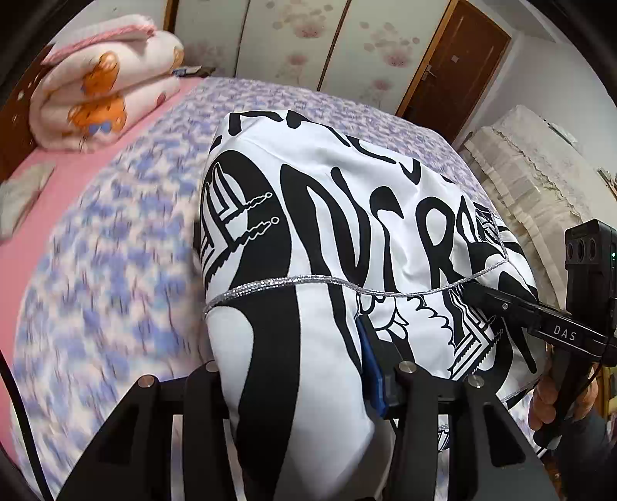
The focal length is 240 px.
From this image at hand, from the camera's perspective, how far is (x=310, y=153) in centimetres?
15.9

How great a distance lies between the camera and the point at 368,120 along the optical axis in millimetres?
989

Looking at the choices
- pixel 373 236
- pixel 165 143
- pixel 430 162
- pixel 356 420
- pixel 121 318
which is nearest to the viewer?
pixel 356 420

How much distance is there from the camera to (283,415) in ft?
0.208

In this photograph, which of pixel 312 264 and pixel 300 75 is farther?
pixel 300 75

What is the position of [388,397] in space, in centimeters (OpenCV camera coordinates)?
(2.6, 4.4, 6.5)

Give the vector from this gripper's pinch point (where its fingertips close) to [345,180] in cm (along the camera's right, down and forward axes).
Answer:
(2.9, -9.7, 4.4)

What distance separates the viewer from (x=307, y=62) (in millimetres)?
1246

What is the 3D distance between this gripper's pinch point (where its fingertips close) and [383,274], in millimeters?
69

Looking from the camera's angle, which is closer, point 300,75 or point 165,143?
point 165,143

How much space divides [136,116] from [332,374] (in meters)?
0.914

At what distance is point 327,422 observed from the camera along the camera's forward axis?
0.064 m

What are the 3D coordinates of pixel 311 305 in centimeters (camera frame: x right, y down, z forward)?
(0.1, 1.6, 8.8)

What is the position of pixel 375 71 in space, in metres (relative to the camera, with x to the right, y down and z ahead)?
(0.502, -1.403, 1.271)

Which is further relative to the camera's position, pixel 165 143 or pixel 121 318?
pixel 165 143

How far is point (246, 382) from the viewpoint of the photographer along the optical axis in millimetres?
68

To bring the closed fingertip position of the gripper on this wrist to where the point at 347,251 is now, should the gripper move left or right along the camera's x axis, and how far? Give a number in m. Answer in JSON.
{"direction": "right", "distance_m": 0.024}

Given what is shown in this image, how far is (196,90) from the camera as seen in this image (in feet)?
2.638

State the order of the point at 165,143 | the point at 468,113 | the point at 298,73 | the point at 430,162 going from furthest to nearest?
1. the point at 468,113
2. the point at 298,73
3. the point at 430,162
4. the point at 165,143

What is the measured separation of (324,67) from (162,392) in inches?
74.77

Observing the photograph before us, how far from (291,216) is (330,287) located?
3.9cm

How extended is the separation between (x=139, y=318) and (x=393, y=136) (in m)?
1.157

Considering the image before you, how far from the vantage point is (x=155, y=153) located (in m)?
0.488

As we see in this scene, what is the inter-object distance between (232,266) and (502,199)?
5.313 feet

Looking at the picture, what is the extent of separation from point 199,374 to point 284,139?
15.2cm

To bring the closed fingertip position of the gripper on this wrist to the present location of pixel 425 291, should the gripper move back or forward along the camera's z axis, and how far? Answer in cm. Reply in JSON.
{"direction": "forward", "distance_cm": 4.6}

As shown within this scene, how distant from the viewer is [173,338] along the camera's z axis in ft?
0.964
